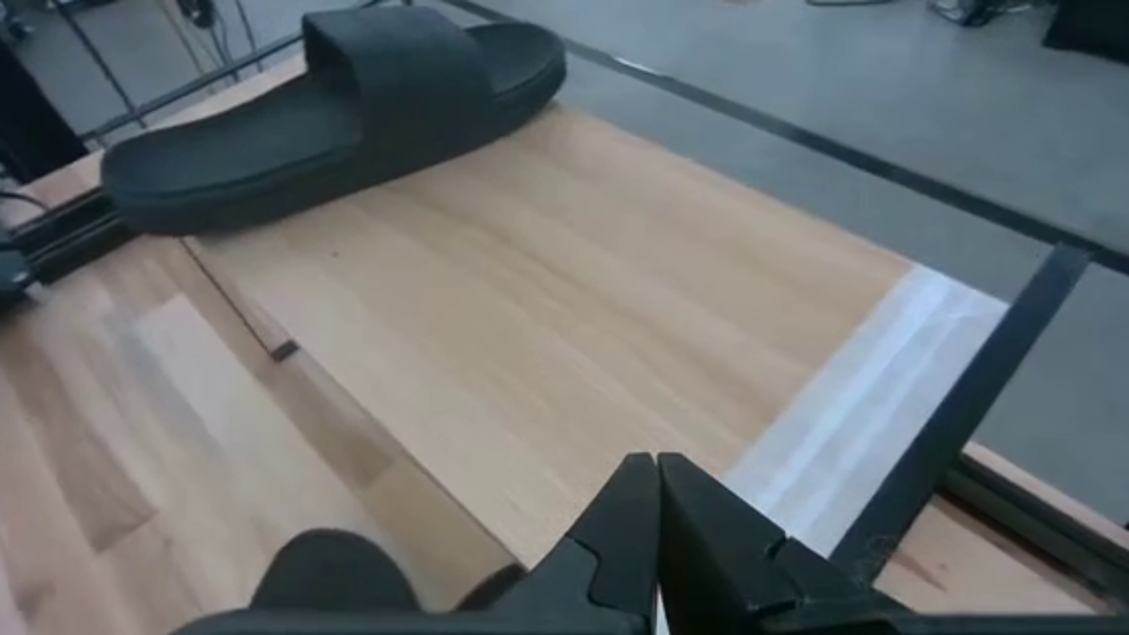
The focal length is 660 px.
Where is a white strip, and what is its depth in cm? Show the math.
Location: (806, 475)
Edge pixels: (826, 363), (914, 433)
Size in pixels = √((914 - 826)² + (433 - 363)²) = 112 px
Real size ≈ 3.8 cm
Distance from the camera = focal length × real size / size in pixels = 660 × 3.8 / 112 = 22.4 cm
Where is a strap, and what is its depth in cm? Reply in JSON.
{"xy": [396, 51], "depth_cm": 30.8}
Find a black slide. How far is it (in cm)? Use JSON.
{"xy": [418, 87], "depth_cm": 30.9}
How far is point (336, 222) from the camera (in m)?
0.319
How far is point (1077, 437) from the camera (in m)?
1.311
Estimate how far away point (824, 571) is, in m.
0.066
